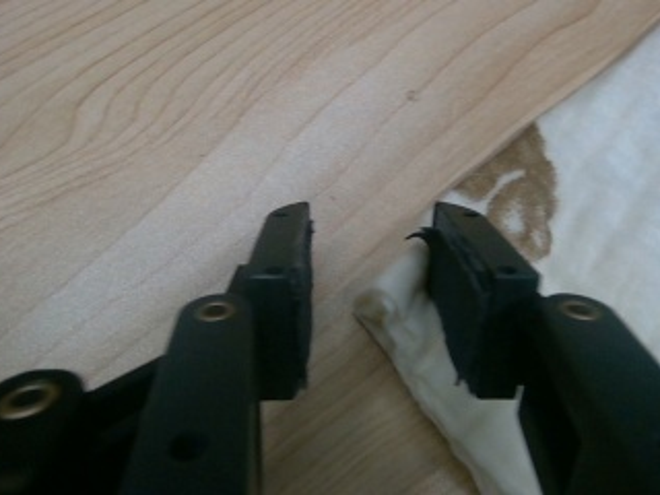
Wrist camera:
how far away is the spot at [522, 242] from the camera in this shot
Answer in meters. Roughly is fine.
Approximately 0.12 m.

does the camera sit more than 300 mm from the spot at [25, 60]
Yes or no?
No.

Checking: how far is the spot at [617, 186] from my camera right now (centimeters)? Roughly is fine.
12 cm.

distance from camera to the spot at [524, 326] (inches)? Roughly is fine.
Its depth is about 3 in.

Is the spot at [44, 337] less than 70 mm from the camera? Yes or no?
No.

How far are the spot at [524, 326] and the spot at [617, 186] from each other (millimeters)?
~76 mm

